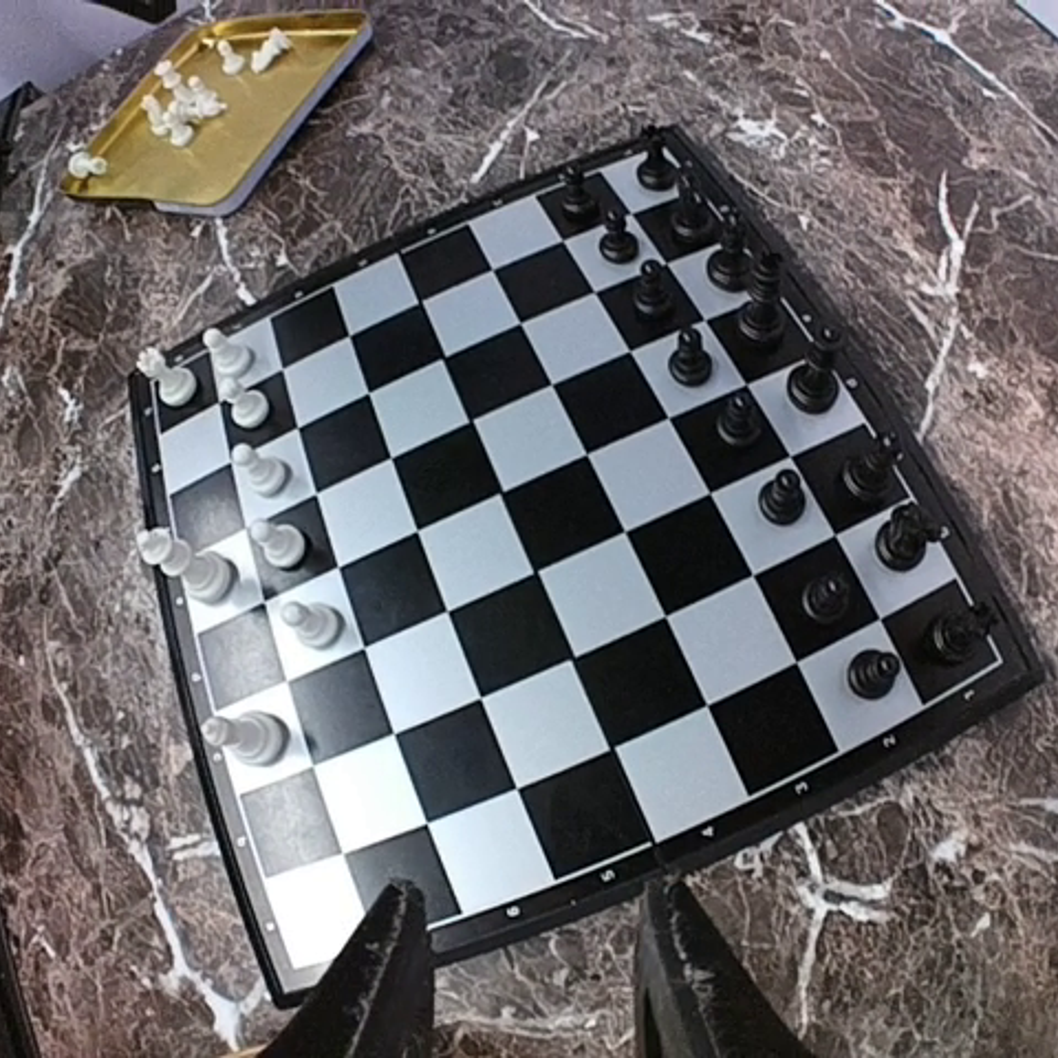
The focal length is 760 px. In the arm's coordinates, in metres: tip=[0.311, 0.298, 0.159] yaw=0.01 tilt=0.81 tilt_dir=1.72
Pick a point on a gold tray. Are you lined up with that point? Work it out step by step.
Gold tray: at (206, 177)
Where the gripper would land if lowered vertically: (599, 851)
Gap right in the picture ≈ -0.213 m
Gap up in the picture ≈ 0.344 m
Picture right, in the arm's axes = (cos(yaw), sin(yaw)) = (cos(0.01), sin(0.01)) = (1.000, 0.010)
Picture up, in the arm's axes = (-sin(yaw), cos(yaw)) = (-0.010, 1.000)
Move = gap right · picture right + gap up · picture up = -0.213 · (1.000, 0.010) + 0.344 · (-0.010, 1.000) = (-0.216, 0.342) m
Goal = tip + move = (0.311, 0.298) + (-0.216, 0.342) = (0.095, 0.640) m
Distance to move = √((-0.216)² + 0.342²) = 0.404 m
Lined up (within 0.02 m)? 0.404 ≥ 0.02, so no
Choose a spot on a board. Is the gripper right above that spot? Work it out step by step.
Board: at (578, 693)
Where the gripper would land if lowered vertically: (599, 851)
Gap right in the picture ≈ -0.005 m
Gap up in the picture ≈ 0.050 m
Picture right, in the arm's axes = (cos(yaw), sin(yaw)) = (cos(0.01), sin(0.01)) = (1.000, 0.010)
Picture up, in the arm's axes = (-sin(yaw), cos(yaw)) = (-0.010, 1.000)
Move = gap right · picture right + gap up · picture up = -0.005 · (1.000, 0.010) + 0.050 · (-0.010, 1.000) = (-0.005, 0.050) m
Goal = tip + move = (0.311, 0.298) + (-0.005, 0.050) = (0.306, 0.348) m
Distance to move = √((-0.005)² + 0.050²) = 0.050 m
Lined up (within 0.02 m)? 0.050 ≥ 0.02, so no
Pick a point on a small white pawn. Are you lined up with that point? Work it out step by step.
Small white pawn: at (250, 402)
Where the gripper would land if lowered vertically: (599, 851)
Gap right in the picture ≈ -0.131 m
Gap up in the picture ≈ 0.165 m
Picture right, in the arm's axes = (cos(yaw), sin(yaw)) = (cos(0.01), sin(0.01)) = (1.000, 0.010)
Picture up, in the arm's axes = (-sin(yaw), cos(yaw)) = (-0.010, 1.000)
Move = gap right · picture right + gap up · picture up = -0.131 · (1.000, 0.010) + 0.165 · (-0.010, 1.000) = (-0.133, 0.164) m
Goal = tip + move = (0.311, 0.298) + (-0.133, 0.164) = (0.178, 0.462) m
Distance to move = √((-0.133)² + 0.164²) = 0.211 m
Lined up (within 0.02 m)? 0.211 ≥ 0.02, so no
